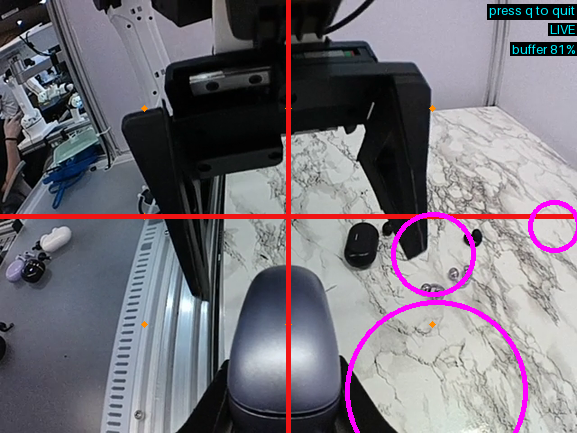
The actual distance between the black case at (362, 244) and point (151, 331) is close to 28 cm.
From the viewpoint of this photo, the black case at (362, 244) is 36 cm away.
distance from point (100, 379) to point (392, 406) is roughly 32 cm
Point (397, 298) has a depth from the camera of 33 cm.
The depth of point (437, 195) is 44 cm.
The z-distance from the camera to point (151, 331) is 34 cm.
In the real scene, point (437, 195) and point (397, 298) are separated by 20 cm, point to point.
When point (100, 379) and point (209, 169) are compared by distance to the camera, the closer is point (209, 169).
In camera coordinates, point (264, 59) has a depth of 13 cm.
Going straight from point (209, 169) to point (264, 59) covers 7 cm.
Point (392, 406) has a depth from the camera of 24 cm.
